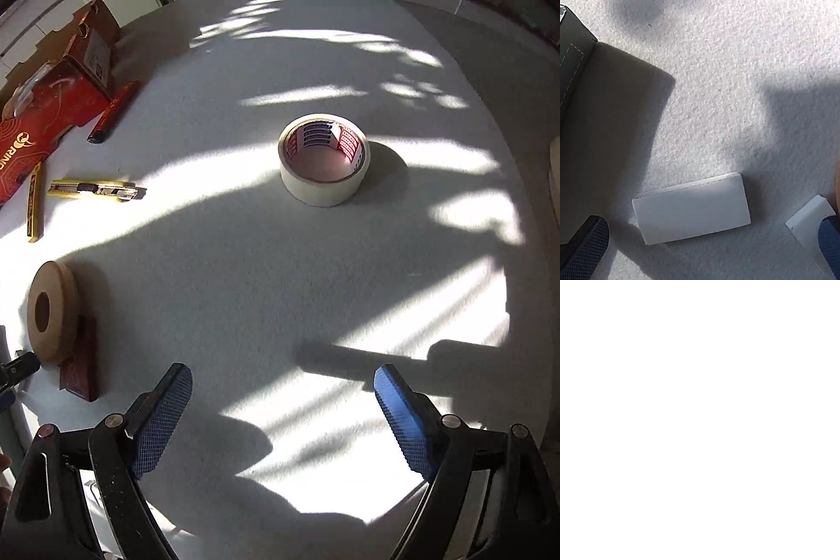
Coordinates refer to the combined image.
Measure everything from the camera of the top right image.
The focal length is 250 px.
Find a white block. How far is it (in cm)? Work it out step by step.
Pixel: (692, 212)
Edge pixels: (637, 222), (746, 197)
Apparent size = √((746 - 637)² + (222 - 197)²) = 112 px
Real size ≈ 4.9 cm
Depth = focal length · real size / apparent size = 250 · 4.9 / 112 = 10.9 cm
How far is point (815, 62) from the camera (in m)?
0.117
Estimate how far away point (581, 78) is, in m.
0.108
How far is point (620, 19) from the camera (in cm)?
10.9
